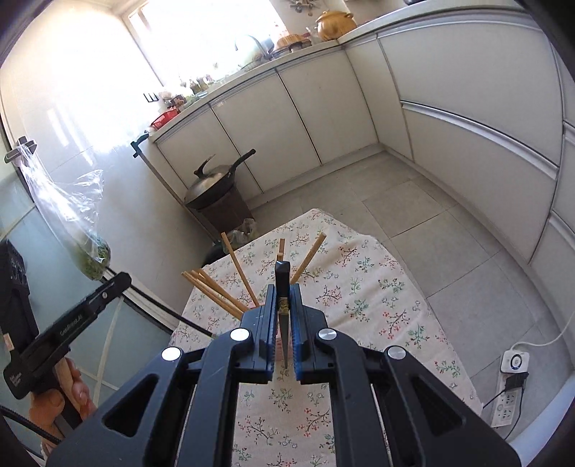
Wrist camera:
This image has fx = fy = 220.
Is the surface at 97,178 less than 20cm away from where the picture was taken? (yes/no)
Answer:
No
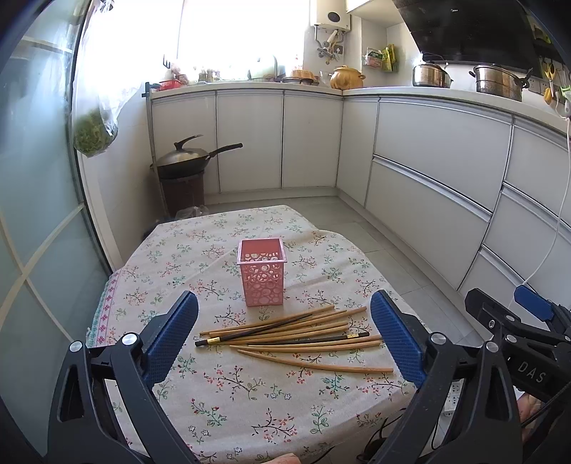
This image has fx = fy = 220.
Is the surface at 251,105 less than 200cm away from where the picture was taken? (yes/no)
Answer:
Yes
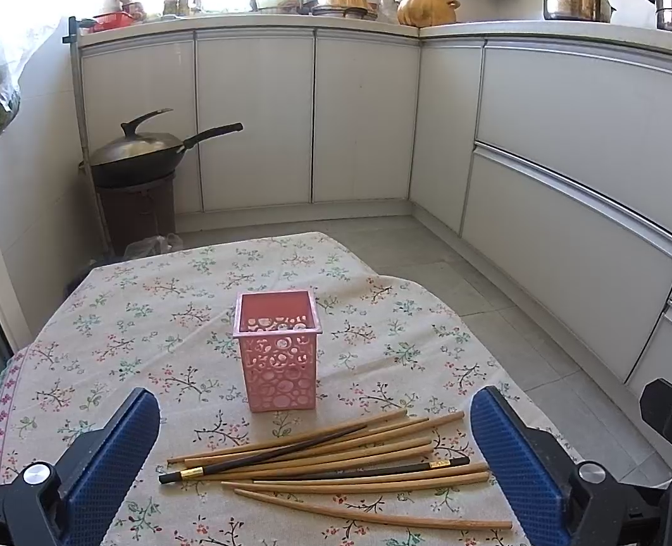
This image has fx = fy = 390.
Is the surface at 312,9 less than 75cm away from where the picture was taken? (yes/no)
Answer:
No
